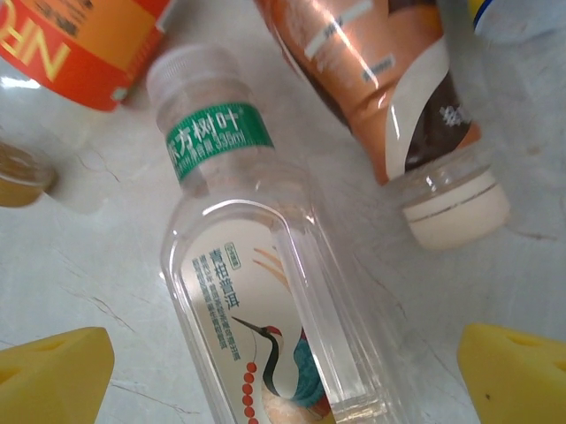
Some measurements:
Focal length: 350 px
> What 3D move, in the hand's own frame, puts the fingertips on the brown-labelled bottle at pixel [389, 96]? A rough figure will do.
Move the gripper 0.03 meters right, 0.06 meters up and 0.05 meters forward.
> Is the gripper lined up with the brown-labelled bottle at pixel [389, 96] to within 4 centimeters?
No
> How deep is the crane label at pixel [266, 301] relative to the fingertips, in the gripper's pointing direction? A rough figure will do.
About 0.01 meters along the axis.
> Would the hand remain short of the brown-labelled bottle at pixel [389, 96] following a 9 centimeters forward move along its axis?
No
